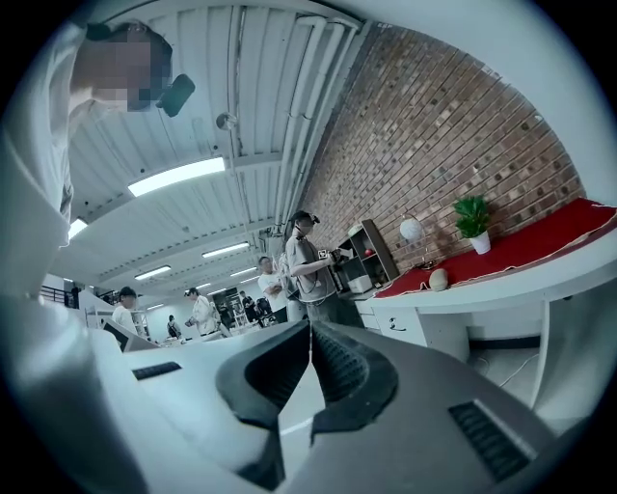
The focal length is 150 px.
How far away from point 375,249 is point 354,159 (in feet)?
2.955

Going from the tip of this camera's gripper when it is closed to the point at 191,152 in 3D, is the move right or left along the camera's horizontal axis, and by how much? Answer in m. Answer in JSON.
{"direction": "left", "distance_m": 1.476}

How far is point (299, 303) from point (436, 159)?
1.574 m

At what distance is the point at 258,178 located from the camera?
234.9cm

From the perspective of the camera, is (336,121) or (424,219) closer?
(424,219)

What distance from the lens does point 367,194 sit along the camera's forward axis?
1.297 metres

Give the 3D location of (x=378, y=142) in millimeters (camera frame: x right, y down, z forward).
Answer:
(562, -870, 989)

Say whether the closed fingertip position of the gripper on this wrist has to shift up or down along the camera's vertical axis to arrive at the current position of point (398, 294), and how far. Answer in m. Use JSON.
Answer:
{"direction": "down", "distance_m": 0.188}

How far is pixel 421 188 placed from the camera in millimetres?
831

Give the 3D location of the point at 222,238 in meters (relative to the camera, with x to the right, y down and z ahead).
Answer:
(-2.143, -0.221, 3.255)

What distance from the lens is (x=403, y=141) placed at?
0.809 meters

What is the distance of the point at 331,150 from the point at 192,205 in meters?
2.429

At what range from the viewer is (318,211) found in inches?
89.14

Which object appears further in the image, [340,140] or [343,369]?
[340,140]

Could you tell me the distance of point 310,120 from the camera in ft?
4.219

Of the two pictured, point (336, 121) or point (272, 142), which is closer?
point (336, 121)

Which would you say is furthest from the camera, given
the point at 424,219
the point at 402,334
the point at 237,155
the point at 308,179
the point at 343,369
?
the point at 308,179

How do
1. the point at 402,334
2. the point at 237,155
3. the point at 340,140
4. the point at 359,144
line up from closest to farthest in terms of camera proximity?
the point at 402,334 → the point at 359,144 → the point at 340,140 → the point at 237,155

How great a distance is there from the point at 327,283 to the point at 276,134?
2011 millimetres

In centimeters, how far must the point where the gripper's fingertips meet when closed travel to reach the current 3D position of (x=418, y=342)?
80.8

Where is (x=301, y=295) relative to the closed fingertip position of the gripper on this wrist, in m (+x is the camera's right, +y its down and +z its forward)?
(-0.074, 0.383, 1.188)

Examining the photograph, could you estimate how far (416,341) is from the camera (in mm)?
556

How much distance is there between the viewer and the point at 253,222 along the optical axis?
3585 millimetres

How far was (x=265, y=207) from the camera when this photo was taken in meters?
3.257

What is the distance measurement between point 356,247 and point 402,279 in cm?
65.5

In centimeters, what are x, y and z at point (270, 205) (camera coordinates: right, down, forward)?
(-91.1, -98.3, 322.5)

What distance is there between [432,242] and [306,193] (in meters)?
2.064
